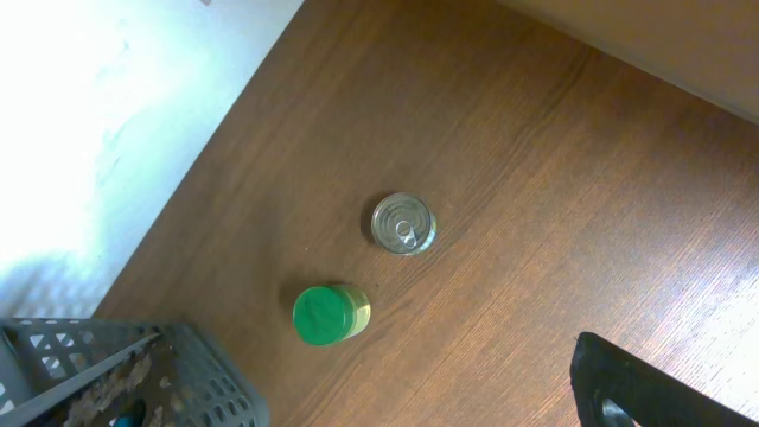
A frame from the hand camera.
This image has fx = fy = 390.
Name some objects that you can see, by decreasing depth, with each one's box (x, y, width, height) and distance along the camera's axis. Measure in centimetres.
silver tin can: [371, 192, 65, 63]; 46.4 cm
green-lidded jar: [293, 285, 77, 61]; 42.6 cm
gray plastic basket: [0, 319, 269, 108]; 34.2 cm

